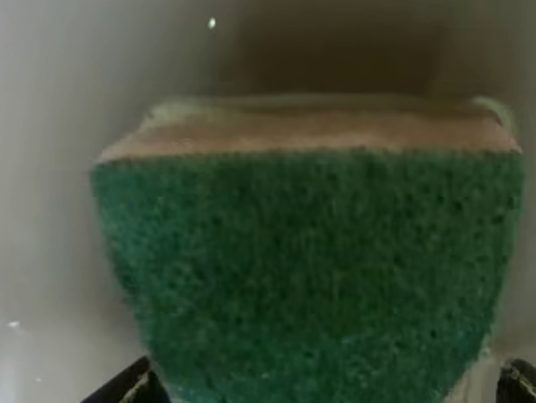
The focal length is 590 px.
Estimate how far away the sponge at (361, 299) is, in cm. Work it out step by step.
Real size ≈ 4.5 cm
Edges: (128, 299), (496, 299)
Apparent size = 496 - 128 = 368 px
Depth = focal length * real size / apparent size = 590 * 4.5 / 368 = 7.2 cm
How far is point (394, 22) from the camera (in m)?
0.091
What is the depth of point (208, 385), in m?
0.074
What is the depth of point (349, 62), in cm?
9.2
